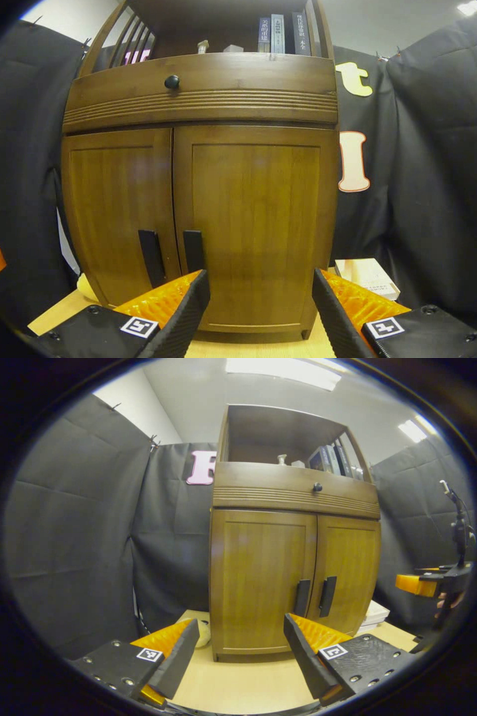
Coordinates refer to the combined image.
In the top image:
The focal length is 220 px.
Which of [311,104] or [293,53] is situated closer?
[311,104]

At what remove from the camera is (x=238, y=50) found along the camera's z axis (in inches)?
21.50

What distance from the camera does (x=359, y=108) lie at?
93.9cm

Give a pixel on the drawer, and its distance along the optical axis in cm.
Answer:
[208,82], 33.0 cm

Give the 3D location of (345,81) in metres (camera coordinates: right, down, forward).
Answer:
(0.561, -0.609, 0.933)

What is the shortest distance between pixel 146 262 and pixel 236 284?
0.185 m

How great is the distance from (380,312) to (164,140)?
0.369m

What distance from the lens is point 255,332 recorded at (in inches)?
16.31

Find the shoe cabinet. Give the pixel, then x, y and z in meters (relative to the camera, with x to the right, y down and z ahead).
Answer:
(201, 159), at (-0.060, -0.036, 0.343)

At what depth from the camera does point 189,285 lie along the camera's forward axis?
12.3 centimetres

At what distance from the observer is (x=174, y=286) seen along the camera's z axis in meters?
0.119

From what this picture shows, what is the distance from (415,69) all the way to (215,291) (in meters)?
1.248

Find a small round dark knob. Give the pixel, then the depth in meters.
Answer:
(172, 82), 0.313 meters

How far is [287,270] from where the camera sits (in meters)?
0.366

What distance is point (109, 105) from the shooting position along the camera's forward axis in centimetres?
33.8

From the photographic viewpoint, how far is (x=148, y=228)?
0.363 meters

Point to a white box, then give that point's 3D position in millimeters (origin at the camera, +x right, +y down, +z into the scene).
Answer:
[368, 277], at (433, 385, 552)

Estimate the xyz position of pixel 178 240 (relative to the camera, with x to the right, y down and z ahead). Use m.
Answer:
(-0.112, 0.127, 0.363)

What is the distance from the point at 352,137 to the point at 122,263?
3.646ft

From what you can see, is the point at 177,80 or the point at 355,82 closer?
the point at 177,80
